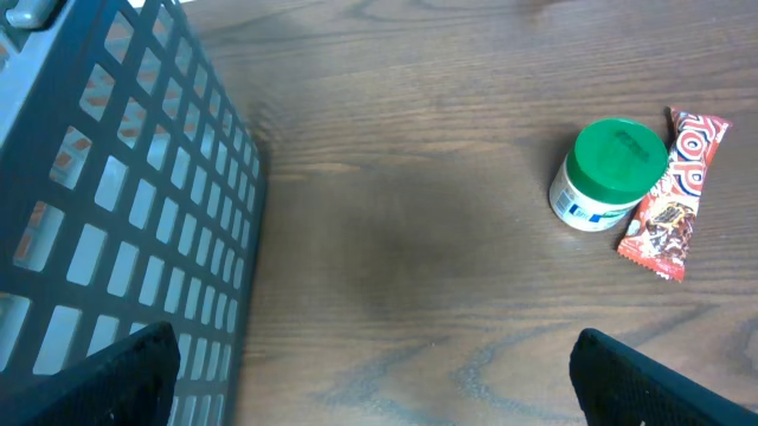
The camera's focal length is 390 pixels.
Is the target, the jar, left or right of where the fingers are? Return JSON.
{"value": "right"}
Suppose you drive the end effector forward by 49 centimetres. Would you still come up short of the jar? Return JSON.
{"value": false}
